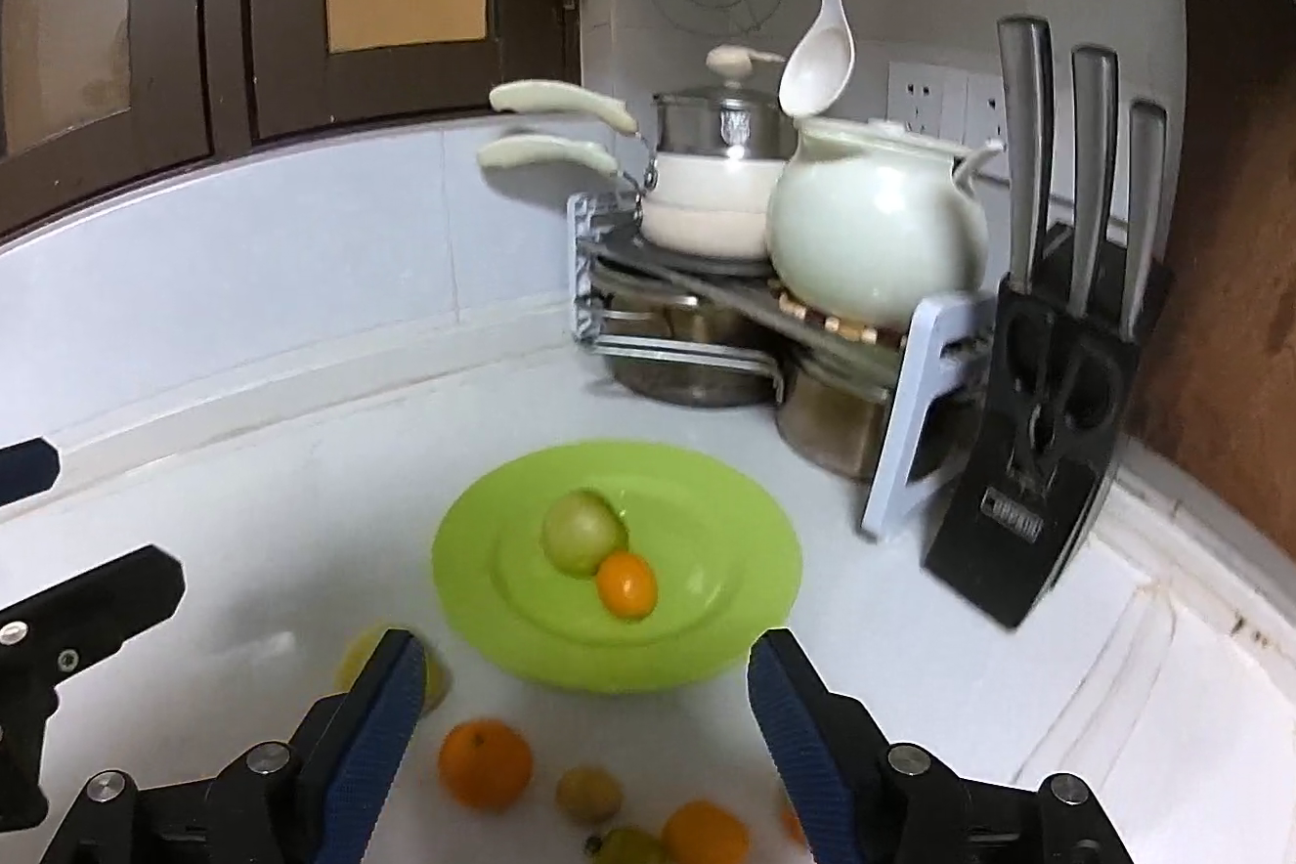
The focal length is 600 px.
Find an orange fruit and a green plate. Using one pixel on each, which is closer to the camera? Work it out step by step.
Orange fruit: pixel (706, 842), depth ≈ 20.0 cm
Green plate: pixel (722, 550), depth ≈ 36.7 cm
Comparison: 20.0 < 36.7
Closer: orange fruit
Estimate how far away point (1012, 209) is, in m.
0.21
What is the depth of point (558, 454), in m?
0.44
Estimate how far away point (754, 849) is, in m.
0.22
